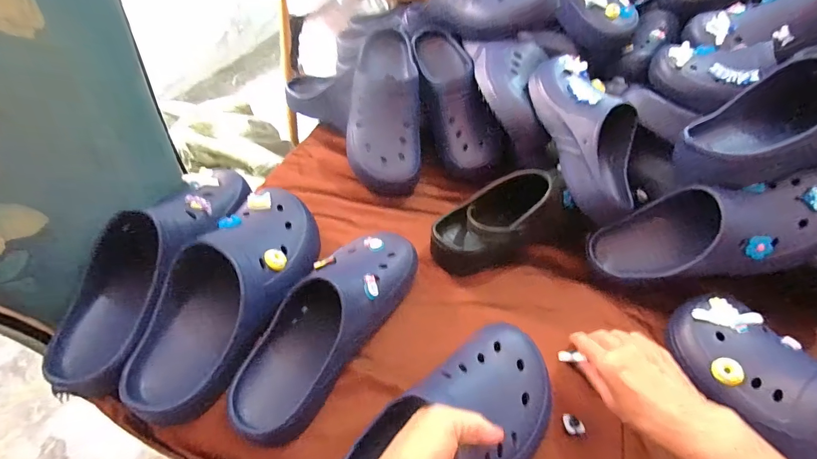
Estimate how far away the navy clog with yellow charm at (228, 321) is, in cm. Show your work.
Edge pixels: (293, 193), (136, 415)
True span ≈ 30.1 cm
Span in the image = √((293 − 136)² + (415 − 193)²) = 272 px
Focal length ≈ 380 px
Distance from the camera = focal length × true span ÷ span in the image = 380 × 30.1 ÷ 272 = 42.1 cm
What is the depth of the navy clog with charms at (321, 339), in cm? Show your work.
Edge pixels: (394, 233), (242, 436)
True span ≈ 27.2 cm
Span in the image = √((394 − 242)² + (436 − 233)²) = 254 px
Distance from the camera = focal length × true span ÷ span in the image = 380 × 27.2 ÷ 254 = 40.7 cm
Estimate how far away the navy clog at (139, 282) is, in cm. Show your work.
Edge pixels: (213, 170), (61, 393)
True span ≈ 31.4 cm
Span in the image = √((213 − 61)² + (393 − 170)²) = 270 px
Distance from the camera = focal length × true span ÷ span in the image = 380 × 31.4 ÷ 270 = 44.2 cm
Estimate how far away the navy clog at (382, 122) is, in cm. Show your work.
Edge pixels: (383, 30), (383, 195)
True span ≈ 25.9 cm
Span in the image = 195 − 30 = 165 px
Distance from the camera = focal length × true span ÷ span in the image = 380 × 25.9 ÷ 165 = 59.6 cm
